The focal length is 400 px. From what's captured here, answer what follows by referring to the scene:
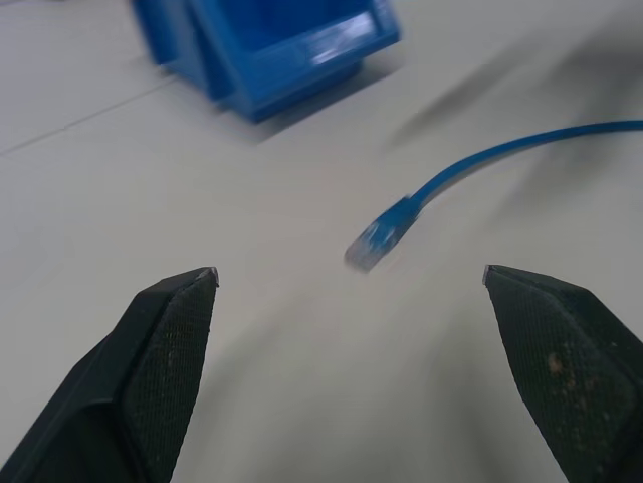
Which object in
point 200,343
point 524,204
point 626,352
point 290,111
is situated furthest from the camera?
point 290,111

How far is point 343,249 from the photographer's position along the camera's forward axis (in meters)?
0.179

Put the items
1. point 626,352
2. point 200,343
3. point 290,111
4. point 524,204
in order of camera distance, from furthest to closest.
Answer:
point 290,111 > point 524,204 > point 200,343 > point 626,352

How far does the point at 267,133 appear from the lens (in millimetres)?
259

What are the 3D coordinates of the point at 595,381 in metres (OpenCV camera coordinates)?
(0.044, 0.023, 0.063)

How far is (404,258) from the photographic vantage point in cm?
17.2

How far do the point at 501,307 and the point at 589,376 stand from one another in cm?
3.1

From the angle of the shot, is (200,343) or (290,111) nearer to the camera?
(200,343)

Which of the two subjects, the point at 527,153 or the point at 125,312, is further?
the point at 527,153

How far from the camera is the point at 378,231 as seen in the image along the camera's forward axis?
183 millimetres

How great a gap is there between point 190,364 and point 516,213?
164 millimetres

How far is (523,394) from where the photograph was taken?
0.278 ft

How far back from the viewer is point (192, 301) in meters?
0.084

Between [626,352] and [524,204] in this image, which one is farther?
[524,204]

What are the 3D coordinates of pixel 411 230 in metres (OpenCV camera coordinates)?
(0.041, -0.006, 0.183)

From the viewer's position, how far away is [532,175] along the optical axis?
0.205m

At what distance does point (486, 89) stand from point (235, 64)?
0.564ft

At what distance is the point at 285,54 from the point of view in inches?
9.35

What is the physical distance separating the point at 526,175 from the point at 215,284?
176 mm

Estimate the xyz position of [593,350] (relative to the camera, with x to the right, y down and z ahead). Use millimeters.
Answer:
(44, 17, 63)

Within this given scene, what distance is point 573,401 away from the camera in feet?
0.225

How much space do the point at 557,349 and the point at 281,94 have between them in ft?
0.691

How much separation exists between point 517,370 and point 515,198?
0.129m
